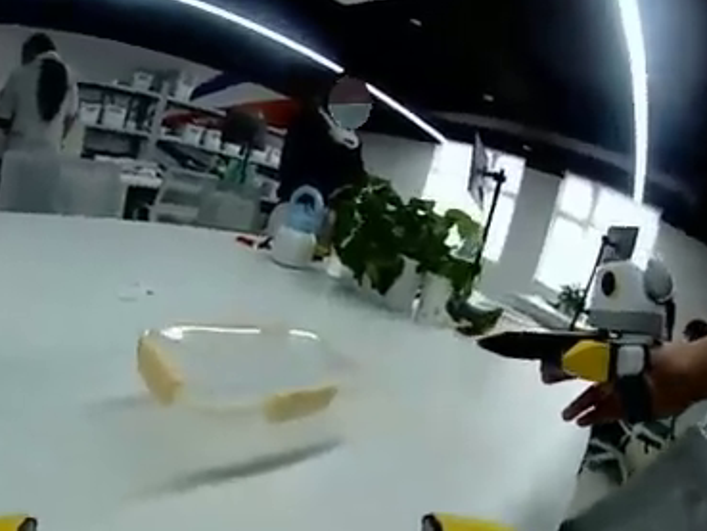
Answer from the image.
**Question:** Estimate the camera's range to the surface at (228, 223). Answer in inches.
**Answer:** The surface at (228, 223) has a depth from the camera of 117.0 inches.

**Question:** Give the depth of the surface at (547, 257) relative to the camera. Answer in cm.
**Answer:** The camera is separated from the surface at (547, 257) by 563.3 centimeters.

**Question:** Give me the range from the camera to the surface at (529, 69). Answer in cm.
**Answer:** The range from the camera to the surface at (529, 69) is 393.8 centimeters.

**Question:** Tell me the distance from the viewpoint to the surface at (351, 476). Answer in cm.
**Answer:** The surface at (351, 476) has a depth from the camera of 30.1 centimeters.

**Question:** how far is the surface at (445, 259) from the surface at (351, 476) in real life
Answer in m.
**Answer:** The surface at (351, 476) and the surface at (445, 259) are 0.689 meters apart.

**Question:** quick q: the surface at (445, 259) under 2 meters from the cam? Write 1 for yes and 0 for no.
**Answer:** 1

